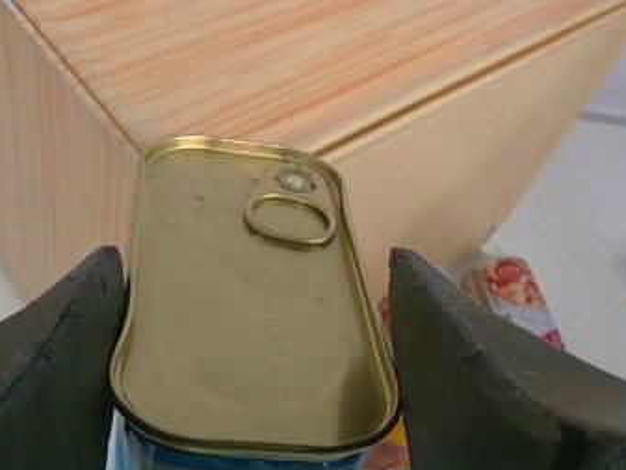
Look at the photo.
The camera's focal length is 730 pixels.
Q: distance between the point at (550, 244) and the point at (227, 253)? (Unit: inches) 26.2
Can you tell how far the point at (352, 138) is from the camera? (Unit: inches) 13.4
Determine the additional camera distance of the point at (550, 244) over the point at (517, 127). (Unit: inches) 10.4
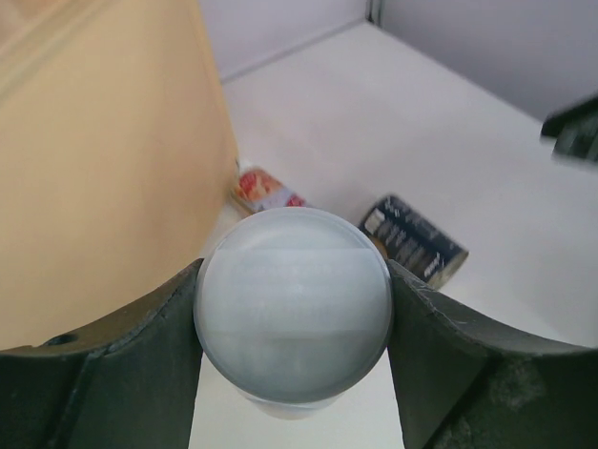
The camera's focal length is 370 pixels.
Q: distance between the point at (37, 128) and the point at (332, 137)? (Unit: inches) 17.2
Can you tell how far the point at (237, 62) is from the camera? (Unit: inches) 28.3
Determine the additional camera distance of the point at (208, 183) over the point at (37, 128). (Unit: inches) 9.4
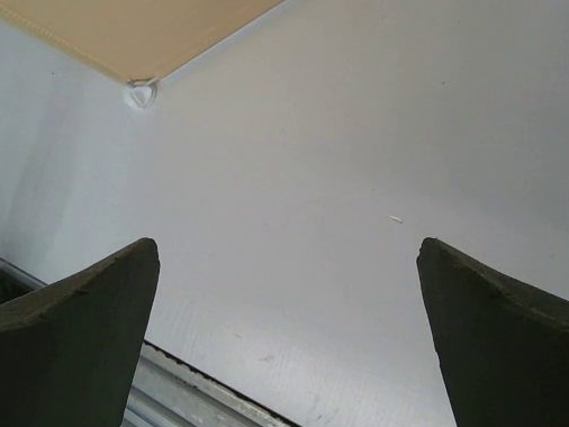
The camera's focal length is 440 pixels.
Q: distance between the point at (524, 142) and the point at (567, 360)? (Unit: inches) 11.1
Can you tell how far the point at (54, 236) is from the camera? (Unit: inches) 19.9
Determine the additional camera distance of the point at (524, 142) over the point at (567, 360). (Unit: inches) 9.4
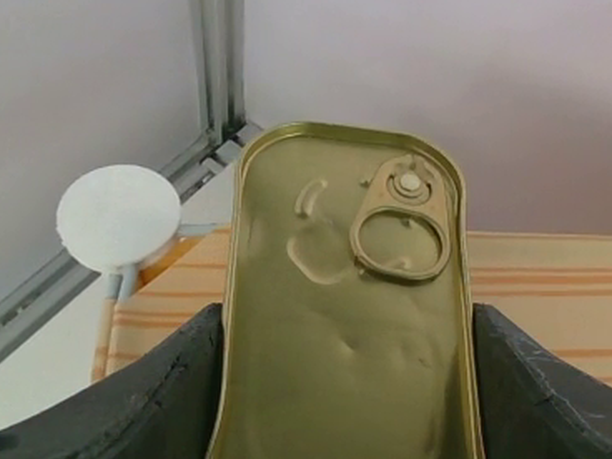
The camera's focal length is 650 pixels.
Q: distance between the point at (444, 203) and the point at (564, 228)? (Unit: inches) 13.7
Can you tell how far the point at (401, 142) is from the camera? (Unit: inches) 6.3
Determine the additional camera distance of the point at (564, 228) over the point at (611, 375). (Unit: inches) 10.8
